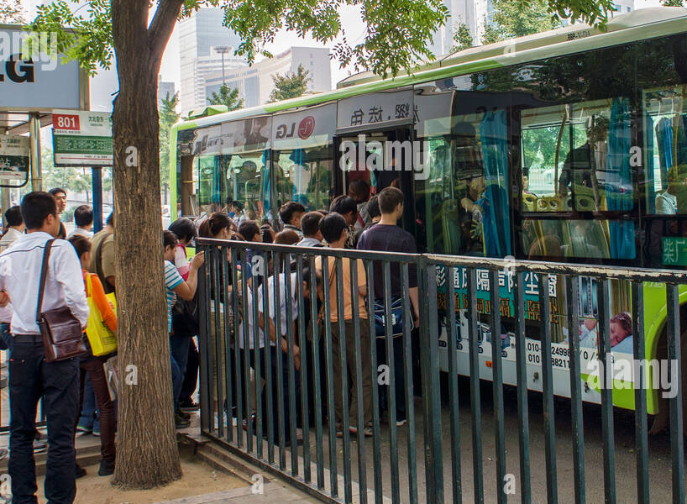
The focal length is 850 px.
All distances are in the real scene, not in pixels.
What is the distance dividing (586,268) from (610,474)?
0.74m

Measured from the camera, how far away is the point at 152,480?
233 inches

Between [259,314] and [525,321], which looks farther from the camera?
[259,314]

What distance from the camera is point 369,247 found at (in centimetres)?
690

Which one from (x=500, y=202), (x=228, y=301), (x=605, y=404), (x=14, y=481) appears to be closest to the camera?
(x=605, y=404)

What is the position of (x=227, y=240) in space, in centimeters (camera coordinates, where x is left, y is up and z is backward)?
(86, 9, -633)

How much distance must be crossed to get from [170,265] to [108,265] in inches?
18.1

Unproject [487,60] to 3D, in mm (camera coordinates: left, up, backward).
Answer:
(-1374, 1822, -7949)

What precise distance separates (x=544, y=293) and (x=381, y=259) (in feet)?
4.35

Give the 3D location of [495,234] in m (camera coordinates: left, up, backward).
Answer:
(-1.39, 0.16, -7.70)

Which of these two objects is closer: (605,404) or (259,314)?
(605,404)

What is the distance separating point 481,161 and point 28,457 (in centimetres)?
469

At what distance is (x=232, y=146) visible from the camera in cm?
1325

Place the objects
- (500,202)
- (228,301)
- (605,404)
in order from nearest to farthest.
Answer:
1. (605,404)
2. (228,301)
3. (500,202)

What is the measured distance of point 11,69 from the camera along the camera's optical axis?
39.4 ft

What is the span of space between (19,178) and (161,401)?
25.7ft

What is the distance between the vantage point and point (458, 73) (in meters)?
8.23

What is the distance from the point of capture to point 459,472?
3.98m

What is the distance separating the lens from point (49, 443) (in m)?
5.03

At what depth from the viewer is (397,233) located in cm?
691

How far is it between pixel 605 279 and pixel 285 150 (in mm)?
8667

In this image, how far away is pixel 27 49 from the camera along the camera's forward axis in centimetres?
785

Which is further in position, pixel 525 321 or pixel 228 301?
pixel 228 301
